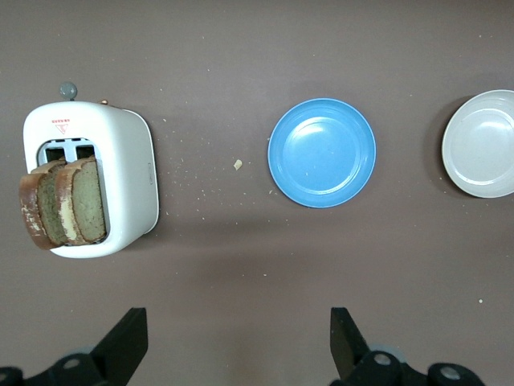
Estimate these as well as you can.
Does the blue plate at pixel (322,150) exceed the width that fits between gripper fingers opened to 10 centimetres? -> Yes.
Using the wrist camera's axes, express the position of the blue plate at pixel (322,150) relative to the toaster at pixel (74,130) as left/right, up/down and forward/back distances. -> Right by 36.9 centimetres / down by 0.4 centimetres / forward by 16.3 centimetres.
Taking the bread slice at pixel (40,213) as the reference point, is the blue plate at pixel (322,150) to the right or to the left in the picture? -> Right.
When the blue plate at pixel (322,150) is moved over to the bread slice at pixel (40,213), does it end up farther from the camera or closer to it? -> Closer.
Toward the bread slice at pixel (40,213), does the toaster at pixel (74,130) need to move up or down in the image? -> Down.
